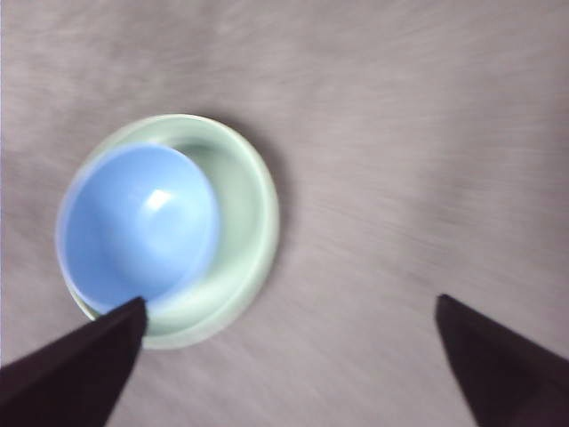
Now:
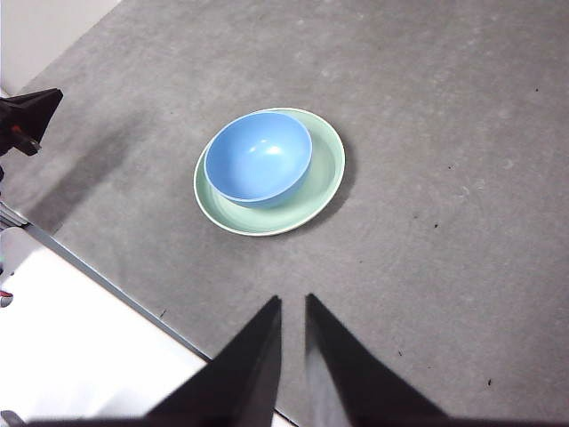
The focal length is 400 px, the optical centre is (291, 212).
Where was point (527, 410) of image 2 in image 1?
out of view
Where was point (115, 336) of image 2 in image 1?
out of view
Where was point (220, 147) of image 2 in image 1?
[84, 211]
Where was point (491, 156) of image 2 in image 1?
[491, 145]
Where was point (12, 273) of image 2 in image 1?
out of view
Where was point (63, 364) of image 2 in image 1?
out of view
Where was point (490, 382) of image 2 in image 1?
out of view
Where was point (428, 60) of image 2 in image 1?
out of view
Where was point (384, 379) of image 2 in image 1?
on the gripper
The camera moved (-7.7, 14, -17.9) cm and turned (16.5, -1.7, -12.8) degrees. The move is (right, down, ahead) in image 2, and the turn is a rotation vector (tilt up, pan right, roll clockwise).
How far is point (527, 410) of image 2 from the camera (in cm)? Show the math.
In image 1: out of view, so can't triangulate
Depth by eye ≈ 35.2 cm
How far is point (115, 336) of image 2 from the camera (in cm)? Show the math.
In image 1: out of view, so can't triangulate
Depth by eye ≈ 46.4 cm
